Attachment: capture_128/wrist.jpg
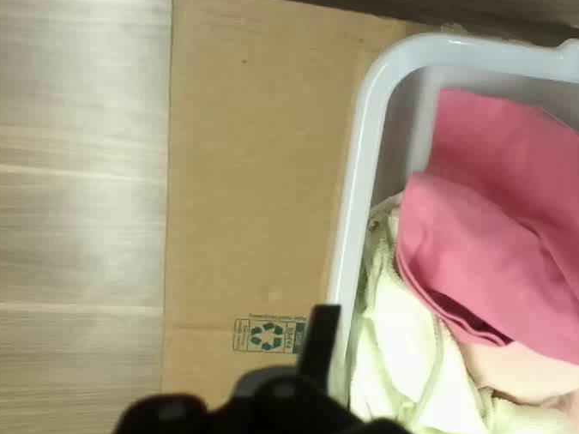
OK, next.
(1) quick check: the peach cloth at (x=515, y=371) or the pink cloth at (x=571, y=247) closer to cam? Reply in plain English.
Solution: The pink cloth is nearer.
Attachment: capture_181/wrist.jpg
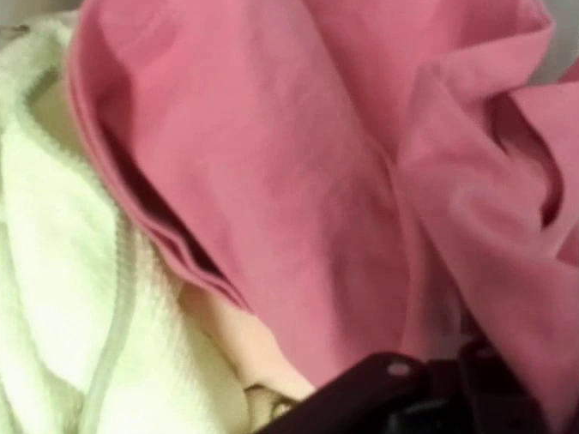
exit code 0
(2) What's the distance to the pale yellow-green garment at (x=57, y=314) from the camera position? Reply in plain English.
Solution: Maybe 20.5 centimetres.
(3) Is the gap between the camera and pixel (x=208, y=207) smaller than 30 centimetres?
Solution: Yes.
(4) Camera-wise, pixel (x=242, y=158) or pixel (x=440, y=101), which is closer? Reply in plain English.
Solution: That would be pixel (x=440, y=101).
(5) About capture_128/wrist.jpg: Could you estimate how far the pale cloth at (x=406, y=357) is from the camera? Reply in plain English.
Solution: The depth is 37.7 centimetres.
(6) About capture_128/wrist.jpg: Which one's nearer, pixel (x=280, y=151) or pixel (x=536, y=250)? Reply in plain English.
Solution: Pixel (x=536, y=250) is nearer.
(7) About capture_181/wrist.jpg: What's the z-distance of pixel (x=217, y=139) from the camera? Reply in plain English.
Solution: That's 17.5 centimetres.
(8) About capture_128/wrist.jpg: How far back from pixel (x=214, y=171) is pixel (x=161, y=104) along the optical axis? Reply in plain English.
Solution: Depth difference is 25.4 centimetres.
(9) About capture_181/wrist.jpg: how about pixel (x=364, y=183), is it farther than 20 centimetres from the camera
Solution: No.
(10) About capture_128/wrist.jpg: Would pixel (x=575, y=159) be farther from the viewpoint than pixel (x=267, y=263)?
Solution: No.
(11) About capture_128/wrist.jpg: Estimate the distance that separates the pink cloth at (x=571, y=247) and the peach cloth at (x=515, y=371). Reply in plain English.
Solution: 12.0 centimetres
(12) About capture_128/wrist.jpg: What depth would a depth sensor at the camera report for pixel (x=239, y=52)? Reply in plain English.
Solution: That's 38.7 centimetres.
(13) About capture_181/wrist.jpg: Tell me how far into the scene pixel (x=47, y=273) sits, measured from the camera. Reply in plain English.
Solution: 20.4 centimetres, roughly.
